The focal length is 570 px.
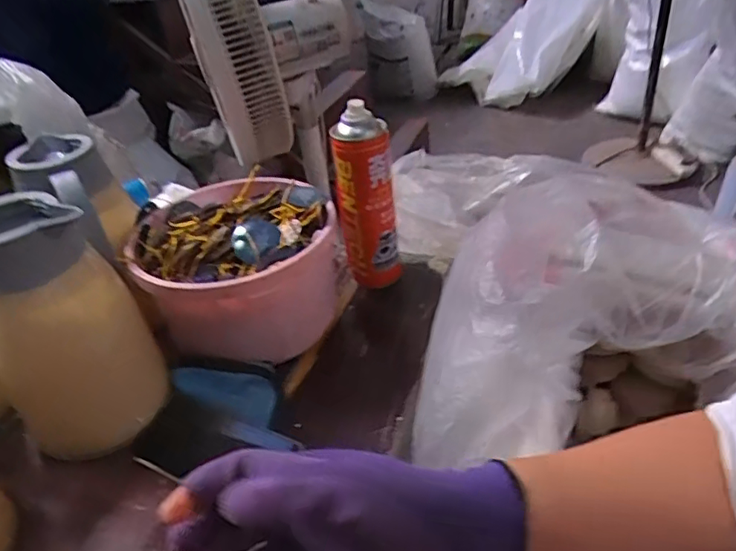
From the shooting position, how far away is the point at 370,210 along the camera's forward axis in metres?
0.681

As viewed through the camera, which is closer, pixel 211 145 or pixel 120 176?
pixel 120 176

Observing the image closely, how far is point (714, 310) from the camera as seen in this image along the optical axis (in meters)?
0.573

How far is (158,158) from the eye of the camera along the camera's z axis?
2609 mm

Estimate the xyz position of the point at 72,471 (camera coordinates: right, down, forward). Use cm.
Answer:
(-28.3, 18.8, 55.0)

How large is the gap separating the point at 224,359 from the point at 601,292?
15.65 inches

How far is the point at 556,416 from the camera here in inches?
21.05

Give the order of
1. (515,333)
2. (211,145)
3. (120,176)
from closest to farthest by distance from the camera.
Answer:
1. (515,333)
2. (120,176)
3. (211,145)

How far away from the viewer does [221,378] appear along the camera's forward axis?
0.590 metres

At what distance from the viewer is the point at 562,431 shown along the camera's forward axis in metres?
0.547

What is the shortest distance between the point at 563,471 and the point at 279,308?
335 millimetres

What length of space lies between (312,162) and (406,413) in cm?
73.6

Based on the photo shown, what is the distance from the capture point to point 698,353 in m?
0.620

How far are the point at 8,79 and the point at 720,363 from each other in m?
1.351

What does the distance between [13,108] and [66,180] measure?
0.758m

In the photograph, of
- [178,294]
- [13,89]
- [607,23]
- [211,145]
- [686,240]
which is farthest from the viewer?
[211,145]

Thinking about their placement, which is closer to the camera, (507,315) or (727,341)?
(507,315)

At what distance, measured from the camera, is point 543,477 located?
315 mm

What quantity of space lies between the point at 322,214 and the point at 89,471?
344 millimetres

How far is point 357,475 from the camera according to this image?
0.886ft

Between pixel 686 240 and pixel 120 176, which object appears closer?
pixel 686 240

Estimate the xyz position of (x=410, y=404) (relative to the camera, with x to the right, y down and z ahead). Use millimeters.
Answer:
(43, 129, 574)

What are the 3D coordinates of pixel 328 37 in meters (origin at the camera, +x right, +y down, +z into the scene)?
(-0.073, -0.435, 1.048)
